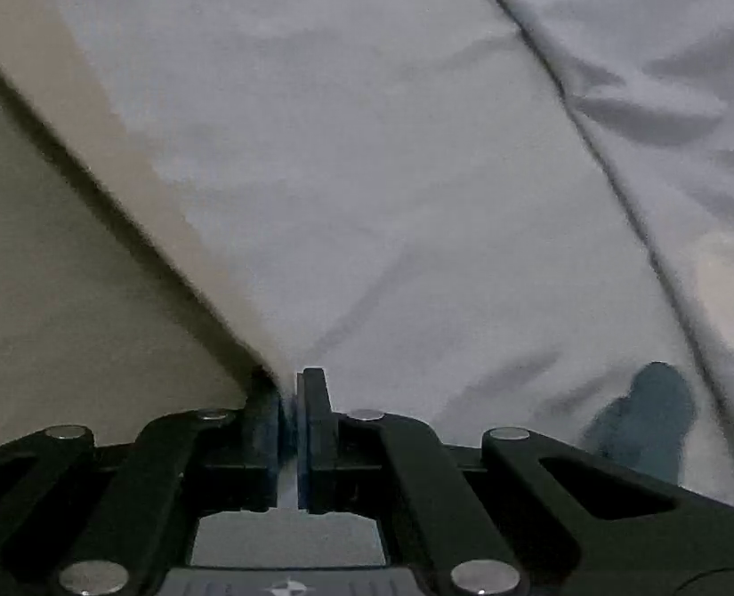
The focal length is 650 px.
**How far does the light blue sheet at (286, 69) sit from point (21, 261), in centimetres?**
Roughly 14.2 cm

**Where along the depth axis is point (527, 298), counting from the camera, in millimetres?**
Roughly 338 mm

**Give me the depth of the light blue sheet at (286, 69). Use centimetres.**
Roughly 27.1 cm

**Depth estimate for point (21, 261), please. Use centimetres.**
Roughly 18.7 cm

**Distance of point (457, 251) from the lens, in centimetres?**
Roughly 31.3 cm

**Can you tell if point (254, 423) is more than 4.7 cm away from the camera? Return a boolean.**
True

